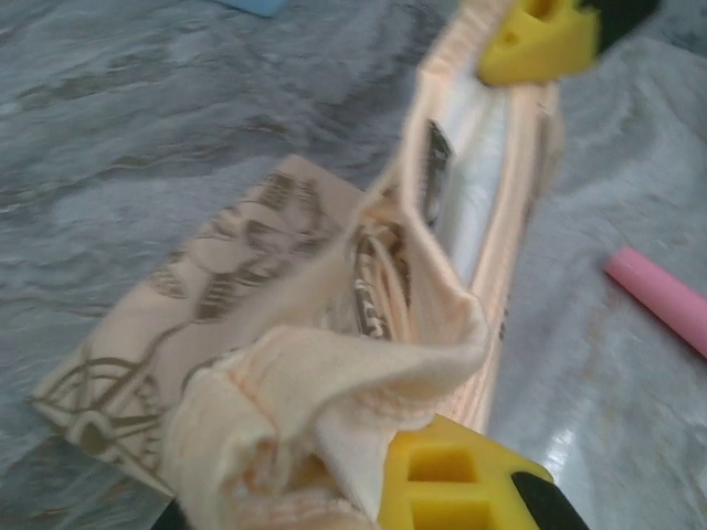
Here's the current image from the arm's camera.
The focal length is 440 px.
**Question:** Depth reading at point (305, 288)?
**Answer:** About 24.0 cm.

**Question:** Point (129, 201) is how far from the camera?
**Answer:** About 27.7 cm.

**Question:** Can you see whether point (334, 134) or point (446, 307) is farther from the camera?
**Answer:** Point (334, 134).

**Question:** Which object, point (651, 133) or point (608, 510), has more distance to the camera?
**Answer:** Point (651, 133).

